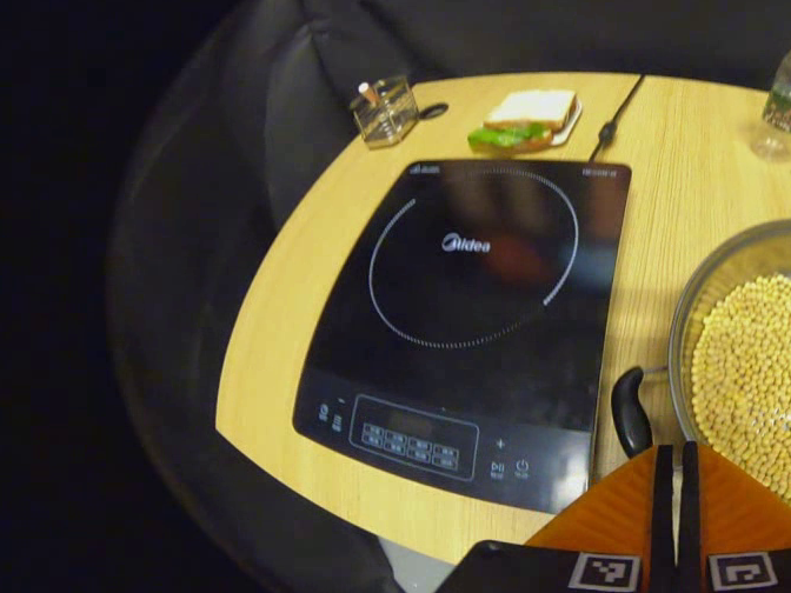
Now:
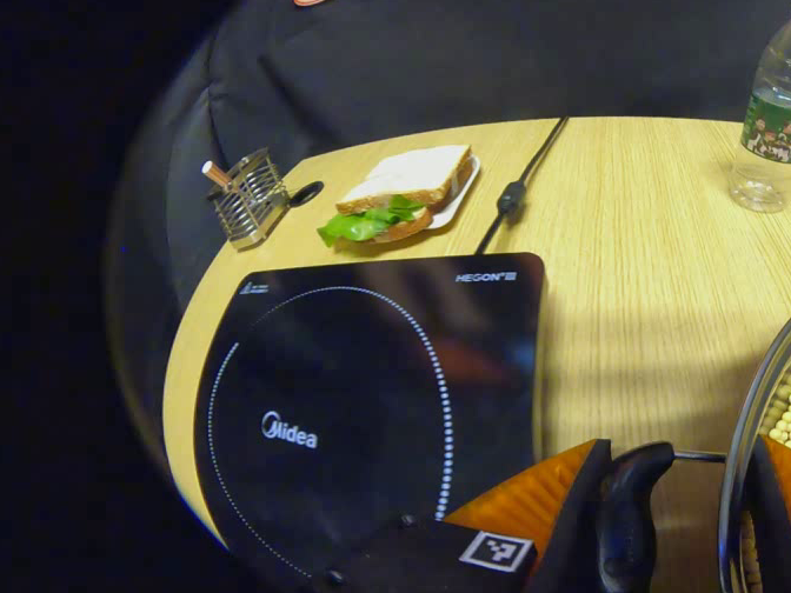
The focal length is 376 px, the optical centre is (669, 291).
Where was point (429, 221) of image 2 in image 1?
[551, 139]
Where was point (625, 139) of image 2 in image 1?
[687, 99]
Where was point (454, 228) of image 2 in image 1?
[566, 146]
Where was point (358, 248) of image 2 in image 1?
[495, 151]
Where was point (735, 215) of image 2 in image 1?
[751, 161]
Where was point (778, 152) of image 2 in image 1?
[783, 125]
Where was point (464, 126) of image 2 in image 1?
[560, 73]
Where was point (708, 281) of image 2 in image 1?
[723, 197]
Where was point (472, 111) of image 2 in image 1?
[568, 61]
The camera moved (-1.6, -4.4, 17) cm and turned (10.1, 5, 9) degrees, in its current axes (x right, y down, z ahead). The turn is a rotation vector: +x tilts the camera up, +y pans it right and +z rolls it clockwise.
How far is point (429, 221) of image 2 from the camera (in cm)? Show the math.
In image 1: (551, 139)
Lens distortion: too large to triangulate
Estimated depth ≈ 25.1 cm
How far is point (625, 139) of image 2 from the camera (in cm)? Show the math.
In image 1: (687, 99)
Lens distortion: too large to triangulate
Estimated depth ≈ 39.9 cm
